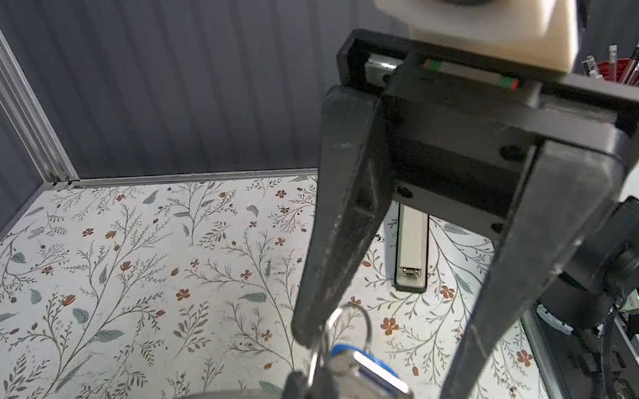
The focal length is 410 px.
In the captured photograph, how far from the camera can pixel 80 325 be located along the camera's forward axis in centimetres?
50.1

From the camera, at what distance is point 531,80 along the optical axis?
12.6cm

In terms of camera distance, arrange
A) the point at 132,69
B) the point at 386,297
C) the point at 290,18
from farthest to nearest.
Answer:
the point at 132,69 → the point at 290,18 → the point at 386,297

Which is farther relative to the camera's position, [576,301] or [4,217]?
[4,217]

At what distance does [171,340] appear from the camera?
0.475 meters

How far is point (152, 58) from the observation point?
0.626 m

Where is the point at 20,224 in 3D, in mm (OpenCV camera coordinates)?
(-469, 35, 640)

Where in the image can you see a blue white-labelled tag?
(372, 373)

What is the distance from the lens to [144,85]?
65.5 cm

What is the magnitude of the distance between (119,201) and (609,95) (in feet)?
2.226

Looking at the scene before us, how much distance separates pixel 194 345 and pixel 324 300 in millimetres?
374

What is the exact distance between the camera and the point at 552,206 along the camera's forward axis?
11.4cm

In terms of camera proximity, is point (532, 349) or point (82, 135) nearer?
point (532, 349)

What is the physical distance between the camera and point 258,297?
0.506m

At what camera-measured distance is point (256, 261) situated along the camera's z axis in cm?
54.6

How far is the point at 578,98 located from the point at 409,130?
1.99 inches

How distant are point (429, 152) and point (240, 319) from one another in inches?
14.88

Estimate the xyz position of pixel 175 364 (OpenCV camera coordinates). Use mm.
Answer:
(-154, 161, 454)
